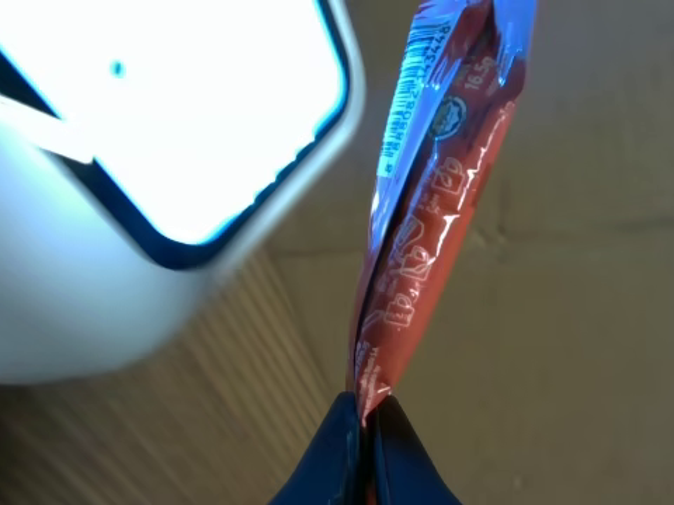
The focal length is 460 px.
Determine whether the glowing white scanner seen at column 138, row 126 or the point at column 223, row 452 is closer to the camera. glowing white scanner seen at column 138, row 126
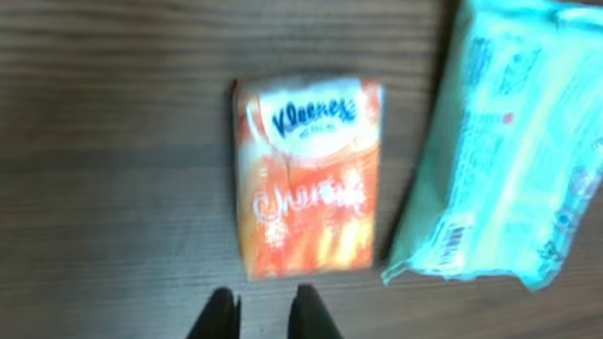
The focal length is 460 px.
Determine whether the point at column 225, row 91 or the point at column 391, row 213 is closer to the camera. point at column 225, row 91
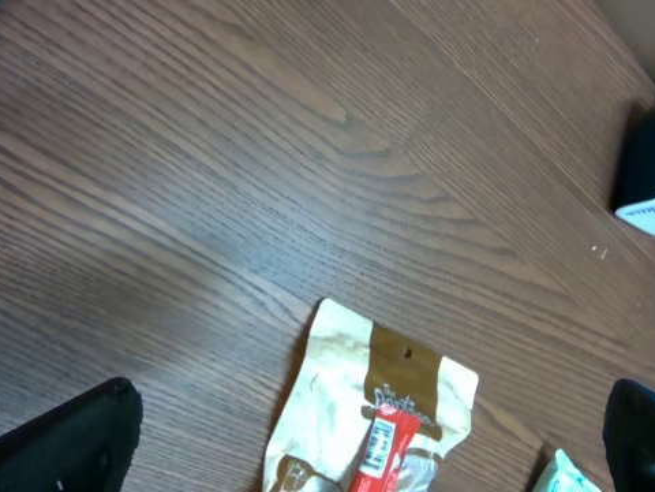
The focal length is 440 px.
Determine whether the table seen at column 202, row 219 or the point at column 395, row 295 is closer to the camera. table seen at column 202, row 219
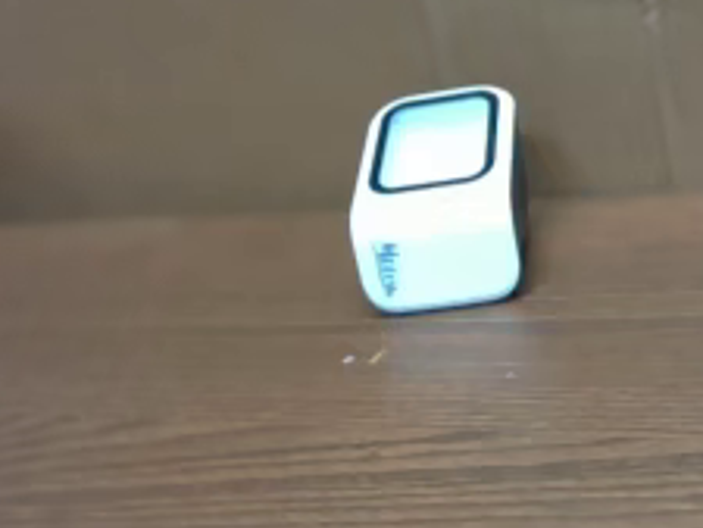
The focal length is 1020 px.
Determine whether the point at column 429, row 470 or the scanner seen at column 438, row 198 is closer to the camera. point at column 429, row 470
